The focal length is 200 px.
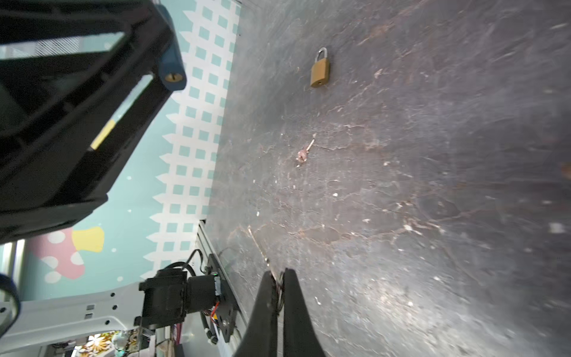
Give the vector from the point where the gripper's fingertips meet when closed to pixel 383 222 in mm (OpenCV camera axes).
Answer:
(83, -12, 66)

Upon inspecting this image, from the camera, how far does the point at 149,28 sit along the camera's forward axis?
0.079 meters

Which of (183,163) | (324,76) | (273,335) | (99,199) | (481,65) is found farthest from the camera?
(183,163)

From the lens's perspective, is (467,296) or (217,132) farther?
(217,132)

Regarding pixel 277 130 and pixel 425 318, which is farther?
pixel 277 130

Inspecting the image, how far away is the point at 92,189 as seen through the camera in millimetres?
90

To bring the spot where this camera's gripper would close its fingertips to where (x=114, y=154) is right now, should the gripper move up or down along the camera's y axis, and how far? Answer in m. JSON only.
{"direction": "up", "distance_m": 0.058}

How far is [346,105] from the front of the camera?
208 millimetres

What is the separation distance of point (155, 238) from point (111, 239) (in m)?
0.111

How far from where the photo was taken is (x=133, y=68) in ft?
0.250

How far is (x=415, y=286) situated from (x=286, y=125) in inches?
9.08

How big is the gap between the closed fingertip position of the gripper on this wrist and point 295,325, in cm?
3.2

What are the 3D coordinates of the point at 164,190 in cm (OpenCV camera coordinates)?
(-37.1, 5.9, 63.8)

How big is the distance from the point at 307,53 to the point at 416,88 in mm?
171

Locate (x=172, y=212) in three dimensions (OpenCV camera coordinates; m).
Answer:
(-0.357, 0.129, 0.657)

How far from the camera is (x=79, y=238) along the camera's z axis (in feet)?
1.795

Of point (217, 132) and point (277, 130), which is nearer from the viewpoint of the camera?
point (277, 130)

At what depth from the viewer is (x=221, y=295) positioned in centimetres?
40.3

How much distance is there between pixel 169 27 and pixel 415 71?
0.167m

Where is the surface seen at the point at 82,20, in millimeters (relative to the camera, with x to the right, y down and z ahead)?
(-74, -52, 74)

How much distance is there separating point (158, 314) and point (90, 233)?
408 mm

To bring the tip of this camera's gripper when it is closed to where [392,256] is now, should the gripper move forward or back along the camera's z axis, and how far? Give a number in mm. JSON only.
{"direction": "forward", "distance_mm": 56}

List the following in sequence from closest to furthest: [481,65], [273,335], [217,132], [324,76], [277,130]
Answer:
1. [273,335]
2. [481,65]
3. [324,76]
4. [277,130]
5. [217,132]

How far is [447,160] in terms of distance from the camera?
130mm

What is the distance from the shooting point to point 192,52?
635 millimetres

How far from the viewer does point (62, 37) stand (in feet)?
0.250

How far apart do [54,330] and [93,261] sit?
38.3cm
